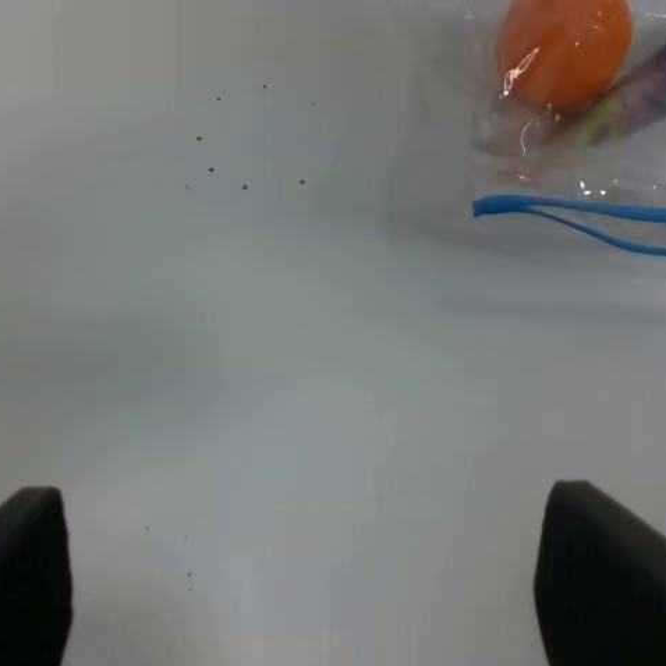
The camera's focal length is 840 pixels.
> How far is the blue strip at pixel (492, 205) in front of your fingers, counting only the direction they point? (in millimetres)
278 mm in the pointing direction.
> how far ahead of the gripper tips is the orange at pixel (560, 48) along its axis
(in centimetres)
Still 29.5 cm.
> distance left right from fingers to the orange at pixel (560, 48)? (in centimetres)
12.1 cm to the right to line up with the orange at pixel (560, 48).
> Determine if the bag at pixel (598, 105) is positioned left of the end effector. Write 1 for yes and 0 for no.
0
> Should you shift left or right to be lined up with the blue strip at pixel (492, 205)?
right
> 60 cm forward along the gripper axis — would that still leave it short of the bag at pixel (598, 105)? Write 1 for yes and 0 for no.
0
